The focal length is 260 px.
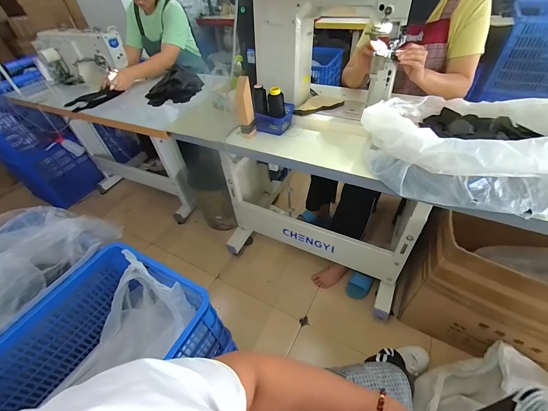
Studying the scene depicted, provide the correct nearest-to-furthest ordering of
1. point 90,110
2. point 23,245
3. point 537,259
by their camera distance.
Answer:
point 23,245
point 537,259
point 90,110

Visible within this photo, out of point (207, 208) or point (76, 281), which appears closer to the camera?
point (76, 281)

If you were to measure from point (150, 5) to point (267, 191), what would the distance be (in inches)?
44.67

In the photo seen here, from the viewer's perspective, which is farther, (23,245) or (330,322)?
(330,322)

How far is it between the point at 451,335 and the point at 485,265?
455mm

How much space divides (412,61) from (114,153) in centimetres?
198.4

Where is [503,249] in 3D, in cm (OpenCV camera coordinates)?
(97.2, 18.7, 109.6)

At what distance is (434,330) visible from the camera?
1.037 metres

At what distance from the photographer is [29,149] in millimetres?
1548

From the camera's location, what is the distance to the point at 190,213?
170.5cm

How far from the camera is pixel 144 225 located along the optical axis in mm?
1484

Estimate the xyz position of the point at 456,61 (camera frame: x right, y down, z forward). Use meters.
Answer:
(0.645, -0.509, 0.913)

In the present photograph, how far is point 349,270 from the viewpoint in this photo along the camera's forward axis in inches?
50.25

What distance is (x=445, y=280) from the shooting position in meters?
0.821

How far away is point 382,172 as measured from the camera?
0.631 meters

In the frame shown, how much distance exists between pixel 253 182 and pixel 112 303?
0.830 m

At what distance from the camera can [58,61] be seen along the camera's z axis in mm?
1387

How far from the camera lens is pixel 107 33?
3.994ft

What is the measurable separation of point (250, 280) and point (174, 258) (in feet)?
1.801

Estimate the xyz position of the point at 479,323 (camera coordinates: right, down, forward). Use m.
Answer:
(0.688, 0.395, 0.865)

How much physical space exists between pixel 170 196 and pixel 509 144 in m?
1.563

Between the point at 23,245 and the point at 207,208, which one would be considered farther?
the point at 207,208

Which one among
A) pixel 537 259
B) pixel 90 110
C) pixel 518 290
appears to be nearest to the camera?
pixel 518 290
